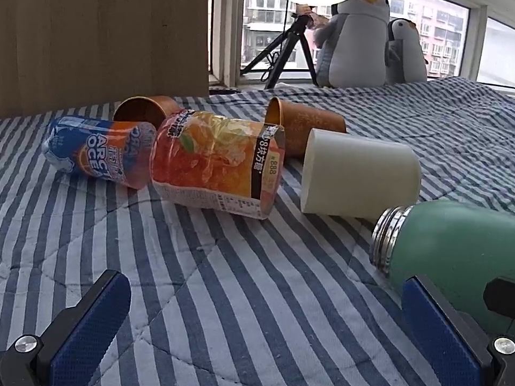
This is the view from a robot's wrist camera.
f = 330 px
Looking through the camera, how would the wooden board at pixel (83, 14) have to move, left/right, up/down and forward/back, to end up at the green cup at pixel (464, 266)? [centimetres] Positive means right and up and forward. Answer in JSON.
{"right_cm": 43.3, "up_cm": -33.8, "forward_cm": -33.8}

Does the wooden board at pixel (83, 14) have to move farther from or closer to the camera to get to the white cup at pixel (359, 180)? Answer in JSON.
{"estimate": "closer"}

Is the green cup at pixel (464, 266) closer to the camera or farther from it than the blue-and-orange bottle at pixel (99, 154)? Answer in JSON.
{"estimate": "closer"}

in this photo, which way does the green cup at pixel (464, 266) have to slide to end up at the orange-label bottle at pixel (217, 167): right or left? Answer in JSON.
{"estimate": "left"}

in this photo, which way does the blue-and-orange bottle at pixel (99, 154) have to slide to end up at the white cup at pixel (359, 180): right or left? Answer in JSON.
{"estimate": "right"}

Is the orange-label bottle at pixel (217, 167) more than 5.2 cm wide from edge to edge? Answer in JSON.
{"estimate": true}

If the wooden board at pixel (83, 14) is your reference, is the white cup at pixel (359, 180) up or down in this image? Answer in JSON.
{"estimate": "down"}

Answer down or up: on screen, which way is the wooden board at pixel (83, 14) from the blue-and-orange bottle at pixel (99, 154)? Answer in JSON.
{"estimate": "up"}

